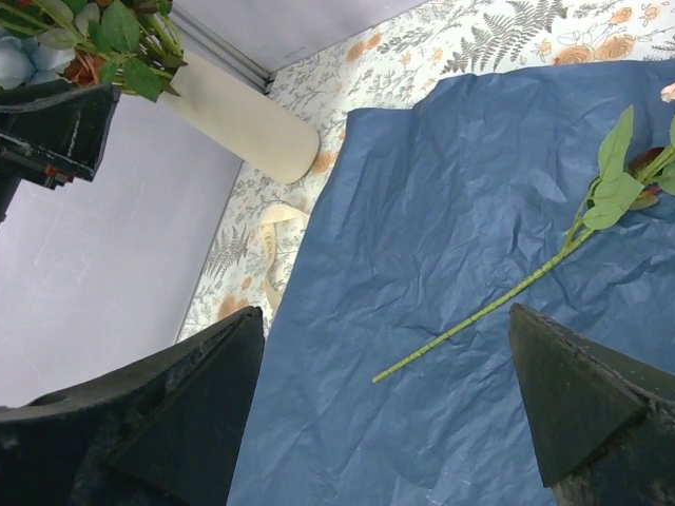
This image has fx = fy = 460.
Q1. Would pulling the vase to the right bring it closer to the centre of the photo?
(A) yes
(B) no
A1. A

Q2. If the image were mistakenly rotated 180 degrees, which side of centre would the vase land on, right or left?
(A) left
(B) right
A2. B

